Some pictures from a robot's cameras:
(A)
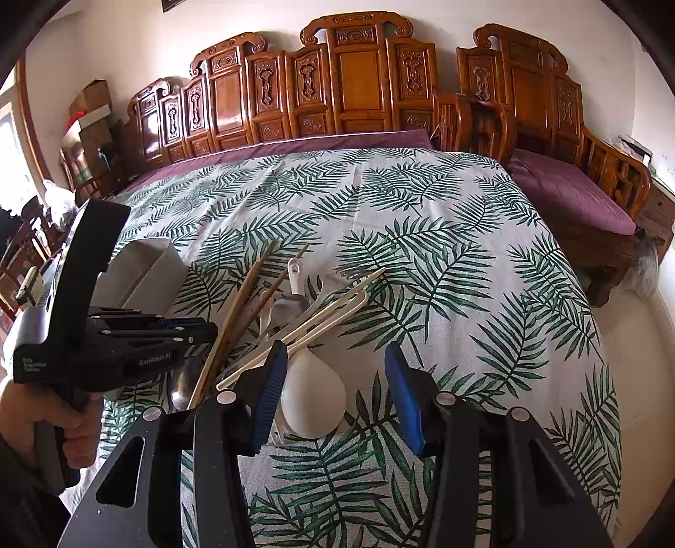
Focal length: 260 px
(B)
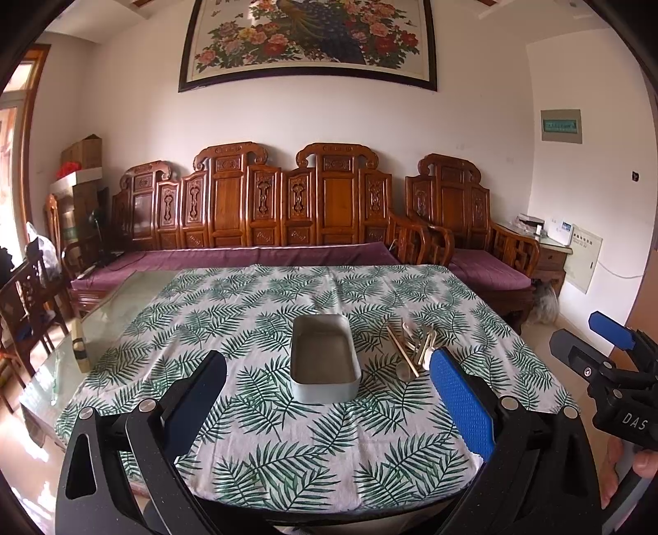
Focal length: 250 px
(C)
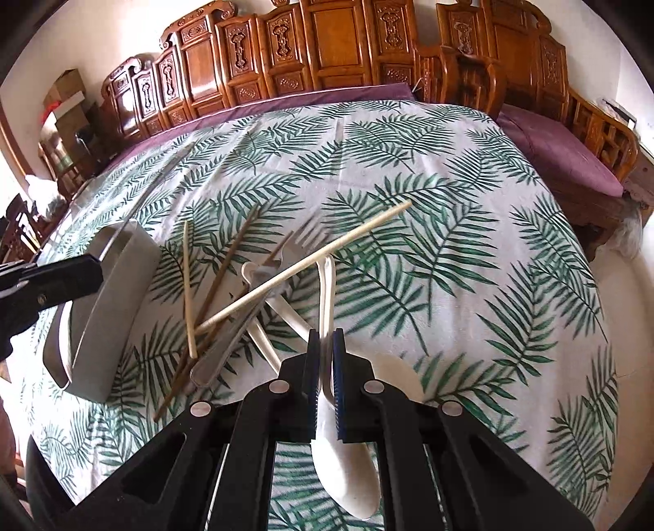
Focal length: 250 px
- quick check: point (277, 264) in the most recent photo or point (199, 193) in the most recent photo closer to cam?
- point (277, 264) in the most recent photo
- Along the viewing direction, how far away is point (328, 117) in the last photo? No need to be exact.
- approximately 40cm
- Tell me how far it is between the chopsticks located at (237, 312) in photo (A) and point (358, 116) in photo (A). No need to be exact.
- approximately 111cm
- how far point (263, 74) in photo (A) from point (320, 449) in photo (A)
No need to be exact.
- approximately 145cm
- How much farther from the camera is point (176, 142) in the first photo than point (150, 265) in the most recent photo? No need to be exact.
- 99cm
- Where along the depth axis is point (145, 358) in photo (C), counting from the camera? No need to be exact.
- approximately 18cm
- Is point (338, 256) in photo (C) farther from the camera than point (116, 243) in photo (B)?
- no
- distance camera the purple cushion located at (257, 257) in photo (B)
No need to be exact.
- approximately 135cm
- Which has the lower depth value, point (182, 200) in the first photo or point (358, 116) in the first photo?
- point (182, 200) in the first photo
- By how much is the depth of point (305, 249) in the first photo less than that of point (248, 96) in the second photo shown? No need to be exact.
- 97cm
